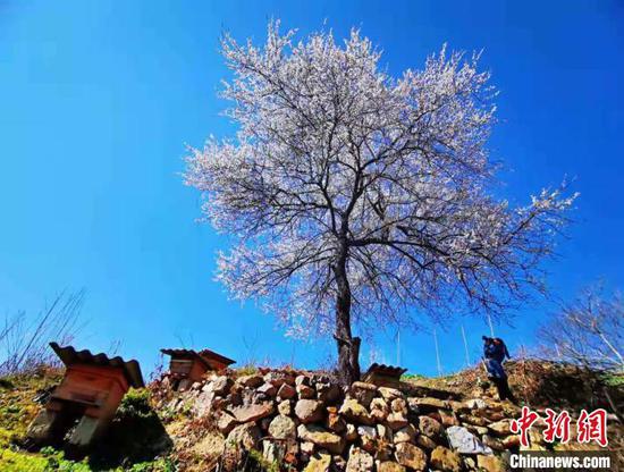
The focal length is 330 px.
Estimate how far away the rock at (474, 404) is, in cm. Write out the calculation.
Opposite edges: (465, 404), (487, 404)
Actual size ≈ 31.4 cm
Size in the image = 487 - 465 = 22 px
Distance from the camera = focal length × actual size / size in the image = 330 × 31.4 / 22 = 471.0 cm
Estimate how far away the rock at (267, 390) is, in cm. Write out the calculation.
Opposite edges: (256, 389), (276, 389)
Actual size ≈ 27.8 cm
Size in the image = 276 - 256 = 20 px
Distance from the camera = focal length × actual size / size in the image = 330 × 27.8 / 20 = 458.7 cm
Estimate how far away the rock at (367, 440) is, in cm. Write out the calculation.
Opposite edges: (369, 426), (369, 451)
Actual size ≈ 31.0 cm
Size in the image = 451 - 426 = 25 px
Distance from the camera = focal length × actual size / size in the image = 330 × 31.0 / 25 = 409.2 cm
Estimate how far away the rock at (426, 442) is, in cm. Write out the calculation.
Opposite edges: (417, 436), (435, 447)
Actual size ≈ 26.2 cm
Size in the image = √((435 - 417)² + (447 - 436)²) = 21 px
Distance from the camera = focal length × actual size / size in the image = 330 × 26.2 / 21 = 411.7 cm
